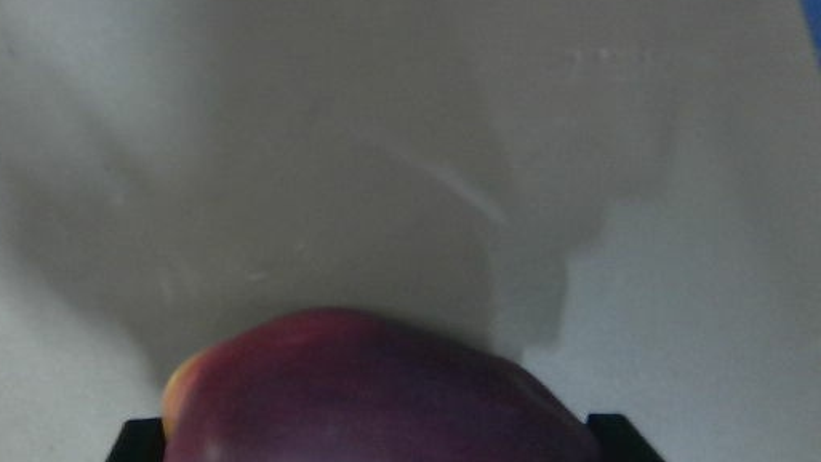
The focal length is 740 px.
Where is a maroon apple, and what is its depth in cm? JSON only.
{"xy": [332, 430], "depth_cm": 13.0}
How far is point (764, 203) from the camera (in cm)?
15.2
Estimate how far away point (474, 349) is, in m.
0.163
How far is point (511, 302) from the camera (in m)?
0.160
